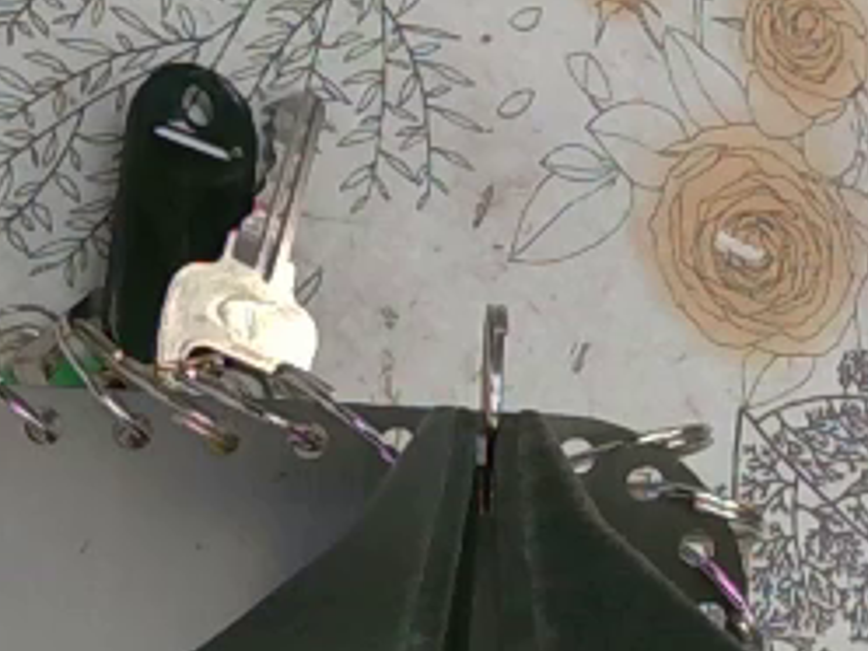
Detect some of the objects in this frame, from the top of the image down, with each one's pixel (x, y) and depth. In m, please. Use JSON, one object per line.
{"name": "black key tag", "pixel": [190, 138], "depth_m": 0.193}
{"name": "silver key", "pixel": [243, 306], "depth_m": 0.190}

